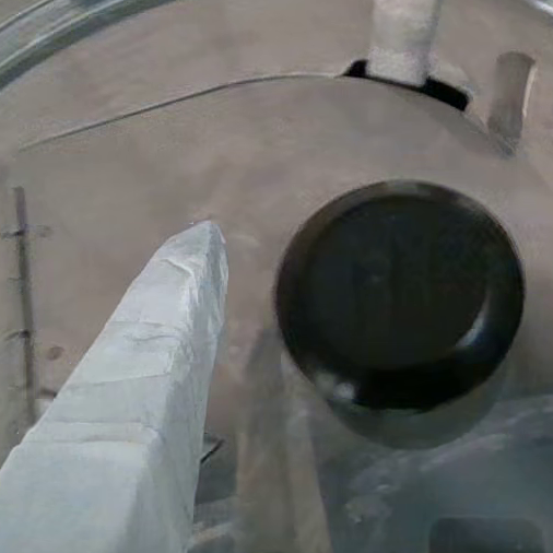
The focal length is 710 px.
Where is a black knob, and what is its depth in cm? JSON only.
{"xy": [398, 294], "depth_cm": 11.8}
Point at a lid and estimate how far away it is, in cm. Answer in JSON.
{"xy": [129, 146], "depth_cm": 16.9}
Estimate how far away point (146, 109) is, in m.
0.172
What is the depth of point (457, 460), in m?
0.121
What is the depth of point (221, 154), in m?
0.164
